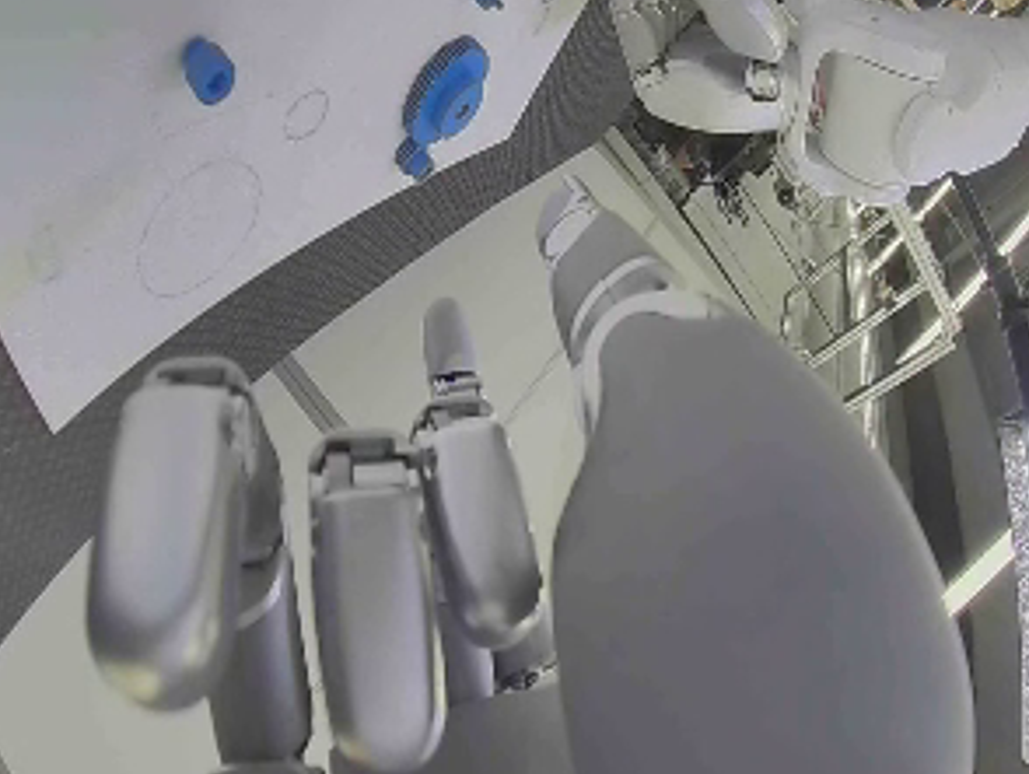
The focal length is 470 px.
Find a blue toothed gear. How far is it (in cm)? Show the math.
Location: (439, 106)
Opposite edges: (407, 173), (472, 41)
Apparent size = √((472 − 407)² + (173 − 41)²) = 147 px
True size ≈ 7.9 cm
Depth = focal length × true size ÷ apparent size = 470 × 7.9 ÷ 147 = 25.3 cm
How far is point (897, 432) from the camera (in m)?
2.546
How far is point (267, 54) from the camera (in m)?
0.136
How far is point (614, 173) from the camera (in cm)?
125.7
